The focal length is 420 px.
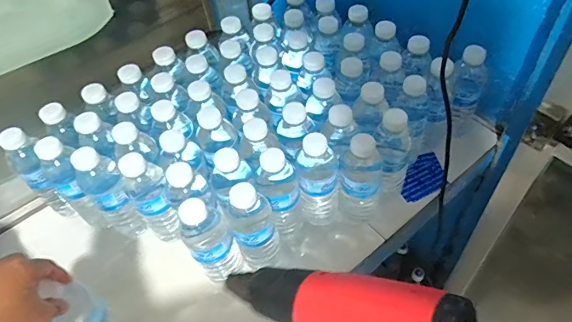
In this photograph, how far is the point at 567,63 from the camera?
1109mm

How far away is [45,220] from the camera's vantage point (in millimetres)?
715

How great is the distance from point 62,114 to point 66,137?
3.2 centimetres

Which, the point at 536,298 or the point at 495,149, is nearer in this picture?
the point at 495,149

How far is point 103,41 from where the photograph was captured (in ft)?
2.32

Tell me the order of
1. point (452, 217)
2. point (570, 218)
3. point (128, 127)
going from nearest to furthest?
point (128, 127) → point (452, 217) → point (570, 218)

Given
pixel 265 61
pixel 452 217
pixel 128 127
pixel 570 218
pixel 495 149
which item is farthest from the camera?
pixel 570 218

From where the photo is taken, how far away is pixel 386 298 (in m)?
0.34

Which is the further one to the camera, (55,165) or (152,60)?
(152,60)

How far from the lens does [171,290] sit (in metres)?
0.62

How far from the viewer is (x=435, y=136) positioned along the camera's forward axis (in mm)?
686

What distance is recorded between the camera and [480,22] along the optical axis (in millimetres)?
677

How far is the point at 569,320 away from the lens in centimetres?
142.1

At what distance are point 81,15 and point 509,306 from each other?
1.63m

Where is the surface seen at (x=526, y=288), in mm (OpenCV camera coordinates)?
(878, 464, 1469)

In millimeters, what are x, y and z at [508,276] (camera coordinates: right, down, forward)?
(819, 424, 1488)

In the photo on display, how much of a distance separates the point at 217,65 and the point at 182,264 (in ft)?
1.02

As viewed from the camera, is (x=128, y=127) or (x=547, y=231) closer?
(x=128, y=127)

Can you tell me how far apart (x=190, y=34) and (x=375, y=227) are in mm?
417

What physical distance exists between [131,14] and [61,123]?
230 millimetres

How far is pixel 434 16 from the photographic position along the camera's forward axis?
74.7 cm

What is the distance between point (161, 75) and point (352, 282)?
17.25 inches

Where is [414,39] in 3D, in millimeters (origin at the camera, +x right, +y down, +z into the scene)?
(193, -181, 630)
